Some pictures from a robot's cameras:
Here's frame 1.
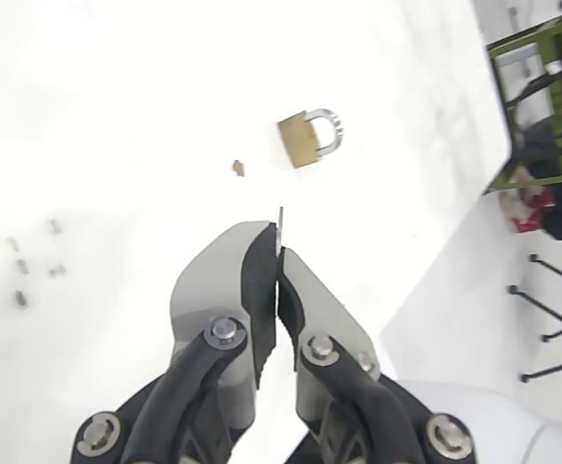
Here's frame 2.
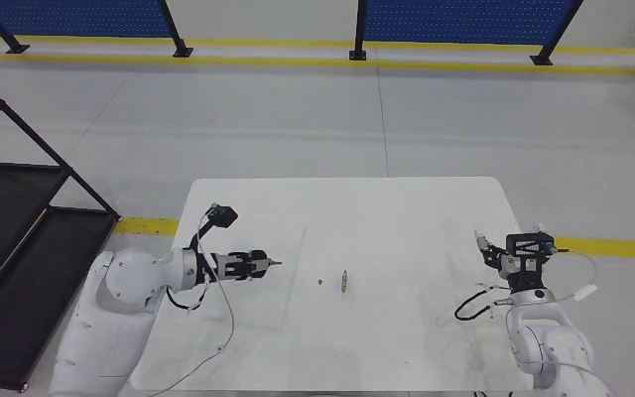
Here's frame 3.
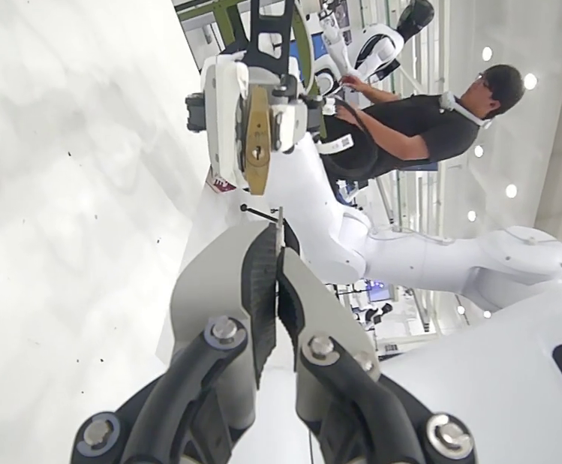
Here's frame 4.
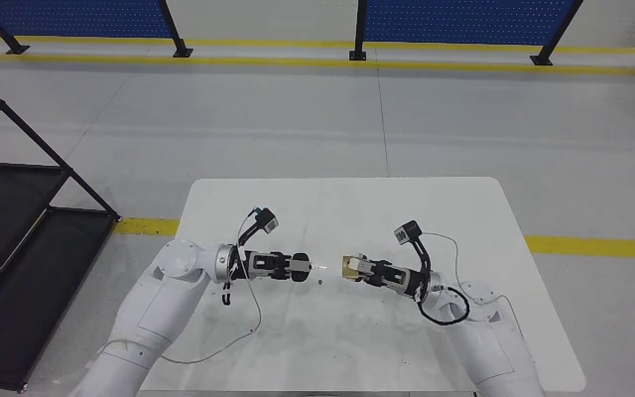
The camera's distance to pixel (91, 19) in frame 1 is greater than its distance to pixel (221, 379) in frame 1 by 6 in.
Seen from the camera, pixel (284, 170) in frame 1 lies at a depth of 13 in.
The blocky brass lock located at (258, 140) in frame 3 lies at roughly 7 in from the camera.
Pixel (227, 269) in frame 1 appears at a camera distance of 4 in.
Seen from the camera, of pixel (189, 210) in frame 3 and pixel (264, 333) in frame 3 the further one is pixel (189, 210) in frame 3.
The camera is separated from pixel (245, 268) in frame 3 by 4 in.
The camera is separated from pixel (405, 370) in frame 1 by 60 in.
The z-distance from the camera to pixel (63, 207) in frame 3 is 11 in.
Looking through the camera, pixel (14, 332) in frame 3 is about 9 in away.
